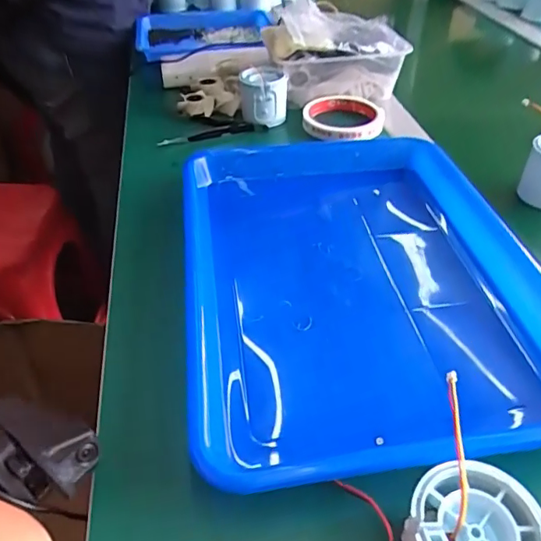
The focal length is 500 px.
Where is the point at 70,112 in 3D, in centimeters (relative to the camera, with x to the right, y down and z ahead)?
(-35.1, -27.7, 87.8)

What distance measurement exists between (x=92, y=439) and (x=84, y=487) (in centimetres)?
2.5

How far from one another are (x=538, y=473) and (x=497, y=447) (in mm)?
79

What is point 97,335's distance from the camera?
31.89 inches

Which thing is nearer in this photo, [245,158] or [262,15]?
[245,158]

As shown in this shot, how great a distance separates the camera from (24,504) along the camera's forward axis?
24.1 centimetres

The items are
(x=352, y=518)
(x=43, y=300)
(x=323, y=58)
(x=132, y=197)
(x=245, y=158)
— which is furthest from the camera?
(x=43, y=300)

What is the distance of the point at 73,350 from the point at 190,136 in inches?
17.81

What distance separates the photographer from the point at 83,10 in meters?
0.689

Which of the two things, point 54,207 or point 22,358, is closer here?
point 22,358

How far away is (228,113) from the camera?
23.91 inches

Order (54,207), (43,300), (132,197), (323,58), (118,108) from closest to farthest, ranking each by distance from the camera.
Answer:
(323,58), (132,197), (118,108), (43,300), (54,207)

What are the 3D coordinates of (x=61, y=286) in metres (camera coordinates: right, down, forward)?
(-0.408, 0.031, 0.976)

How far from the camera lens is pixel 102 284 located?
1000 mm

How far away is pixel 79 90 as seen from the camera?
831 mm

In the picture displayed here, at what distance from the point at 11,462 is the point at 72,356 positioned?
24.63 inches

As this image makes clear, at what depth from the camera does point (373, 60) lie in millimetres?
591

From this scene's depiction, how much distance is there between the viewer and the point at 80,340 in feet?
2.679

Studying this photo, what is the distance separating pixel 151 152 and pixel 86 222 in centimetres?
60.6

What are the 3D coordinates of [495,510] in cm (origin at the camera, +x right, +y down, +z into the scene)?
(9.8, 10.5, 21.8)

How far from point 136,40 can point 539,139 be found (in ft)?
1.733

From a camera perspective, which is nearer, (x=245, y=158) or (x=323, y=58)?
(x=245, y=158)

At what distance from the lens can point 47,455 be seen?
235 mm
